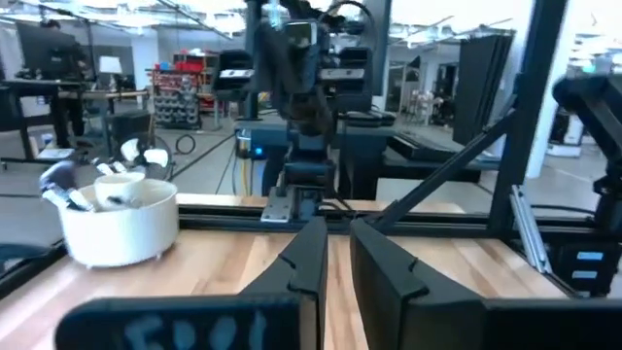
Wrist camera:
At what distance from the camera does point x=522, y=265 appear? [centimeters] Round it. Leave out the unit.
50
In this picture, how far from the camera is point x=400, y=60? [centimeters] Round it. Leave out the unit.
442
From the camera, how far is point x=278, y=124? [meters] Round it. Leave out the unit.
0.86
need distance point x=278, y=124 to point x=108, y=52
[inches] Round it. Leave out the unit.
186
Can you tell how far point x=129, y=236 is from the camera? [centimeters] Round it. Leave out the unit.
42
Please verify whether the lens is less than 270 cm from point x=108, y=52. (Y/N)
N
